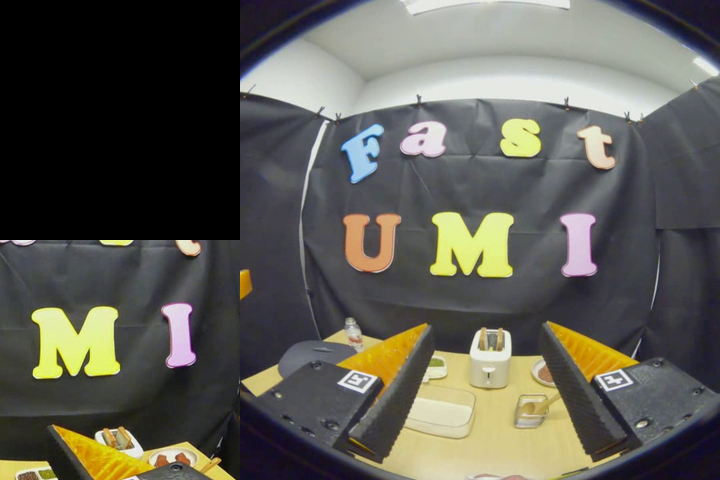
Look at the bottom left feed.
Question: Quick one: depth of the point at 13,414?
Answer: about 75.9 centimetres

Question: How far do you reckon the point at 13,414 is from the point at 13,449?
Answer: about 15.8 centimetres

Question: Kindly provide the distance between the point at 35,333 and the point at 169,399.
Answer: about 63.6 centimetres

